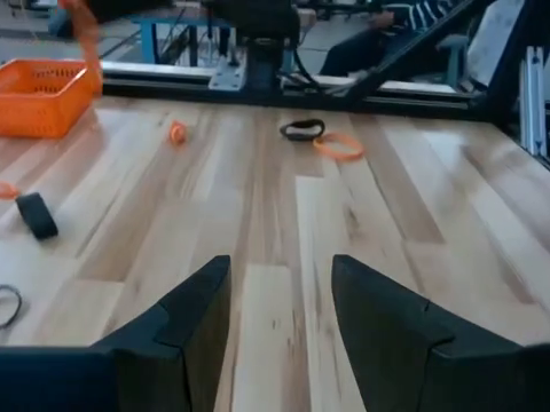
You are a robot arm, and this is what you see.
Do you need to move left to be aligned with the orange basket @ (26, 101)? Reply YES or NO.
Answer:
YES.
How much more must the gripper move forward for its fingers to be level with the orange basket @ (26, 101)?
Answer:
335 millimeters forward.
